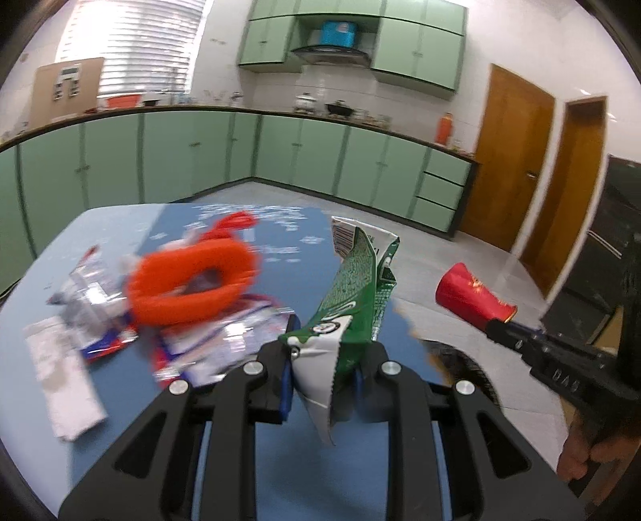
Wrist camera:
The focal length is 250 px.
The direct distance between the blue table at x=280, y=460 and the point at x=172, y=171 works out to 6.3 ft.
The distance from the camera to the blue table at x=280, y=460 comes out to 0.4 ft.
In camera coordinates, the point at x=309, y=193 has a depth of 7.8 ft.
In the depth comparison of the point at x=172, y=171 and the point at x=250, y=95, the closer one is the point at x=172, y=171.
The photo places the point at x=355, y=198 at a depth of 7.3 ft.
